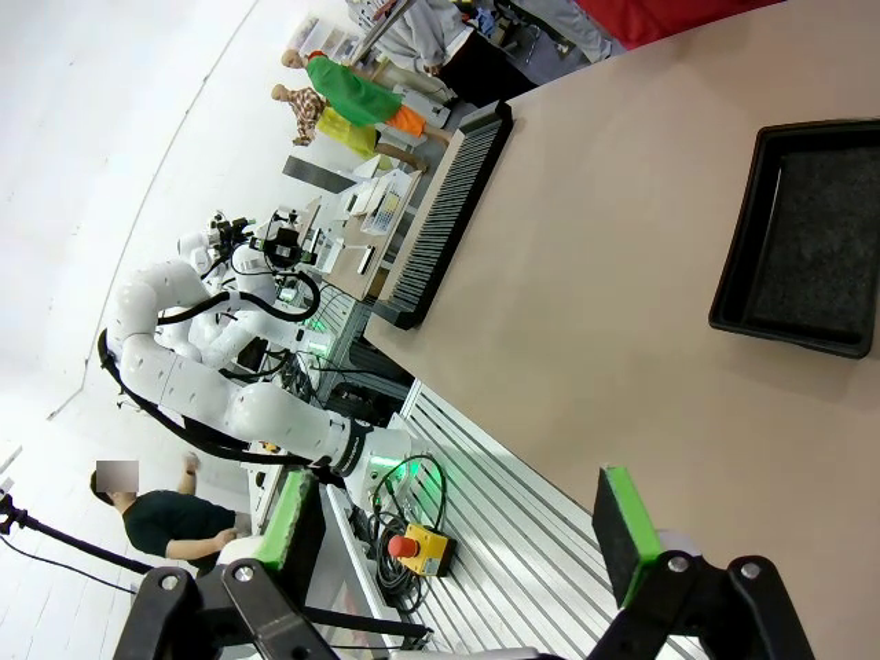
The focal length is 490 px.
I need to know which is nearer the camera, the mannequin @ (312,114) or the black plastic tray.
The black plastic tray.
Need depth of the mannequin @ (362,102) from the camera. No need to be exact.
The mannequin @ (362,102) sits about 372 cm away.
